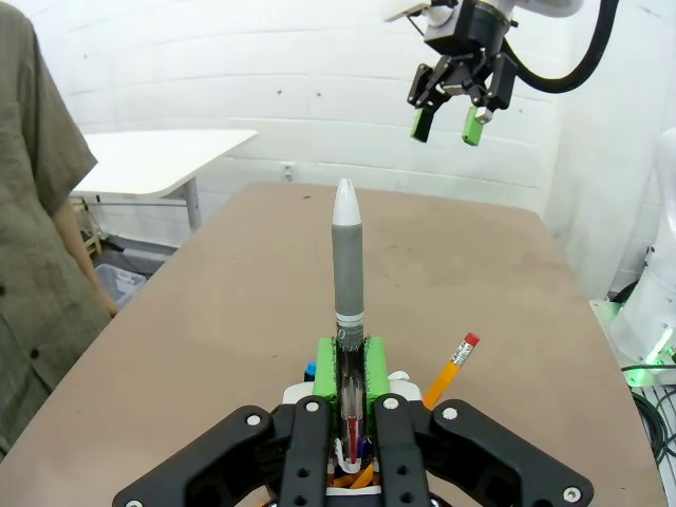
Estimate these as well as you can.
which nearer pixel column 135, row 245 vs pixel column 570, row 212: Pixel column 570, row 212
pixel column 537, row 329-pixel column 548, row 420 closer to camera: Pixel column 548, row 420
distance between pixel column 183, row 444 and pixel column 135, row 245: 91.4 in
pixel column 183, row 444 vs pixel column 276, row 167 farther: Pixel column 276, row 167
